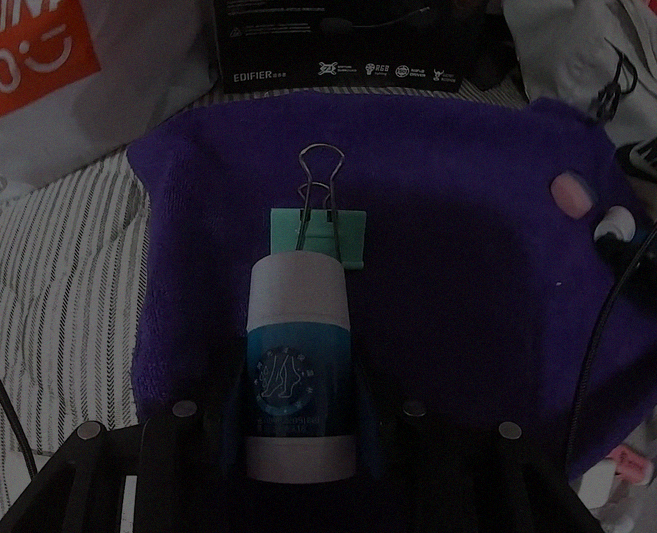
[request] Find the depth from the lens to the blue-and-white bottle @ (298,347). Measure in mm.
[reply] Approximately 92 mm
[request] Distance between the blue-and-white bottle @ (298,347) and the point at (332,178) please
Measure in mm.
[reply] Approximately 106 mm
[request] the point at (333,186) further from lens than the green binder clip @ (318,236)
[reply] Yes
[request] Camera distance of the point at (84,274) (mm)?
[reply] Approximately 137 mm
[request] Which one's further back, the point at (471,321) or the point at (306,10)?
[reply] The point at (306,10)
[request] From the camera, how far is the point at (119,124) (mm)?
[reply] Approximately 158 mm
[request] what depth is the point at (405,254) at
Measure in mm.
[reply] Approximately 153 mm
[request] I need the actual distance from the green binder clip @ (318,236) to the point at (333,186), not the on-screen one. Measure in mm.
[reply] Approximately 44 mm
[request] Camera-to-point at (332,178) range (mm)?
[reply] Approximately 170 mm
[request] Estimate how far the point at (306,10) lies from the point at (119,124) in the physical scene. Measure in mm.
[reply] Approximately 144 mm
